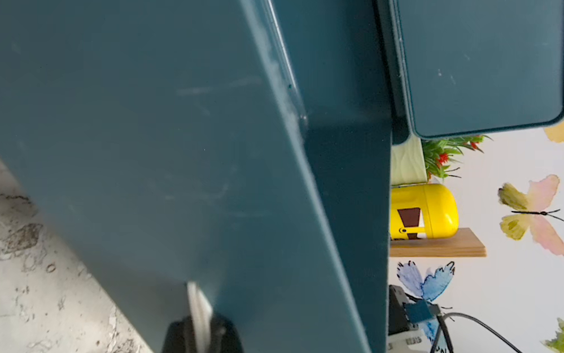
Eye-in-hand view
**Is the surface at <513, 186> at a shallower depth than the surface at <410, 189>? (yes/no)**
No

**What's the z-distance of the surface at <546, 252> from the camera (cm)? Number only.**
73.5

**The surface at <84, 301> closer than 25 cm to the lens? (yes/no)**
Yes

